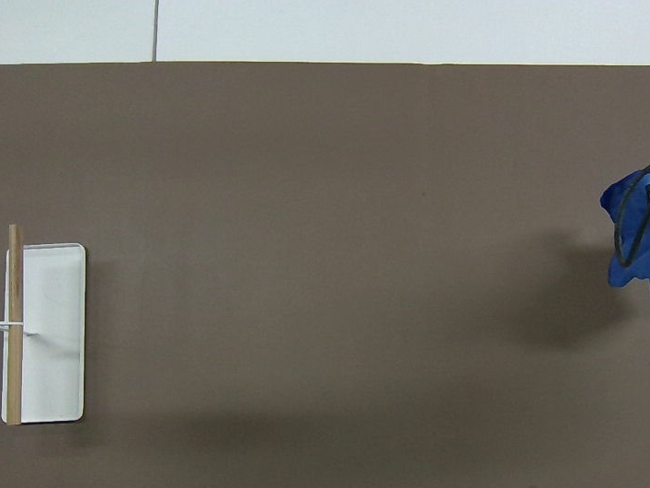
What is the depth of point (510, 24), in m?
0.91
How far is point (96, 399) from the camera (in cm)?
84.3
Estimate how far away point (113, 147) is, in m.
0.88
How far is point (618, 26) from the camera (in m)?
0.91
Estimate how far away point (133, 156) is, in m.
0.88
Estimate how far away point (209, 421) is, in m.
0.84
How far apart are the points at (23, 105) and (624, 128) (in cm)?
85.1
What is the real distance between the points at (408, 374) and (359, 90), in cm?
40.6
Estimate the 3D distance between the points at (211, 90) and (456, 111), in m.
0.35
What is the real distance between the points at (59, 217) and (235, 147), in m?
0.26
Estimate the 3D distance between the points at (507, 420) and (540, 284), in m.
0.19
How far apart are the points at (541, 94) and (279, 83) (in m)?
0.37
